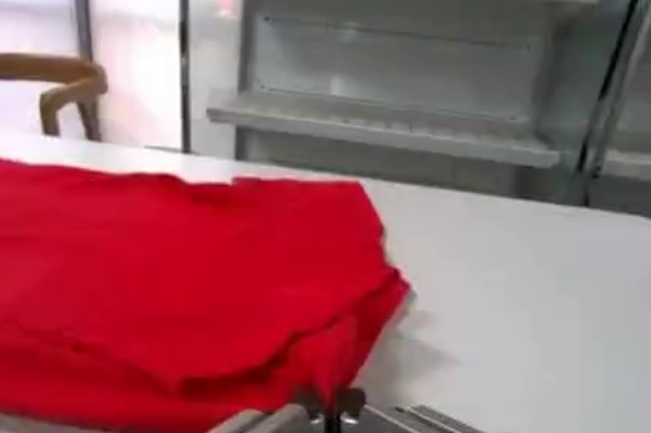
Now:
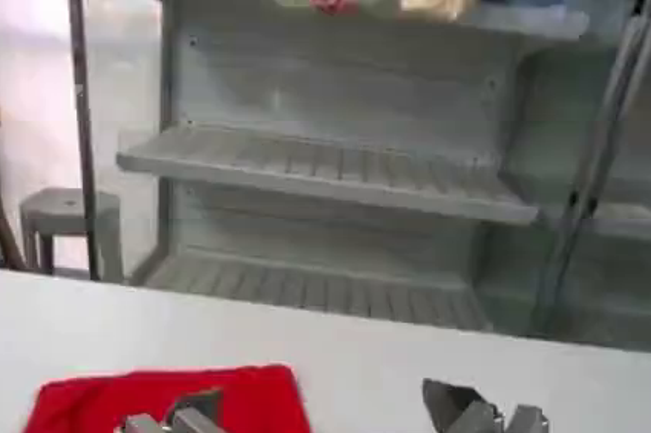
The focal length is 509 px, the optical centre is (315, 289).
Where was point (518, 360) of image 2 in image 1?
[495, 206]
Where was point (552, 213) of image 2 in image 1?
[571, 157]
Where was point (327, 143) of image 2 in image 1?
[380, 103]
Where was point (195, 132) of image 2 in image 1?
[267, 94]
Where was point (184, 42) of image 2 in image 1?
[260, 17]
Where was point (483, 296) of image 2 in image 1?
hidden
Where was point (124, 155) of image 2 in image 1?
[213, 109]
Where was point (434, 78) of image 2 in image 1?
[476, 44]
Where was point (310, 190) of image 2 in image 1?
[363, 138]
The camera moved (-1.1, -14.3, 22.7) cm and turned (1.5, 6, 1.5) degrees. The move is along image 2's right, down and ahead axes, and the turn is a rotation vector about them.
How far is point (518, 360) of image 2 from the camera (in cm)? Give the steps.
Match in image 1: (495, 206)
Lens distortion: small
With the camera's turn undone = (495, 206) rotated by (-1.5, -6, -1.5) degrees = (434, 218)
Parallax in y = 218 − 360 = -142 px
Pixels from centre = 218 − 289 = -71 px
Depth = (focal length × move down − pixels from centre × move ahead) ÷ parallax = (509 × (-14.3) − (-71) × 22.7) ÷ (-142) = (-7278.7 − (-1611.7)) ÷ (-142) = -5667 ÷ (-142) = 39.9 cm
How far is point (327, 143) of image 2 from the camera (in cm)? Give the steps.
Match in image 1: (380, 103)
Lens distortion: small
With the camera's turn undone = (380, 103) rotated by (-1.5, -6, -1.5) degrees = (321, 118)
Parallax in y = 118 − 143 = -25 px
Pixels from centre = 118 − 289 = -171 px
Depth = (focal length × move down − pixels from centre × move ahead) ÷ parallax = (509 × (-14.3) − (-171) × 22.7) ÷ (-25) = (-7278.7 − (-3881.7)) ÷ (-25) = -3397 ÷ (-25) = 135.9 cm
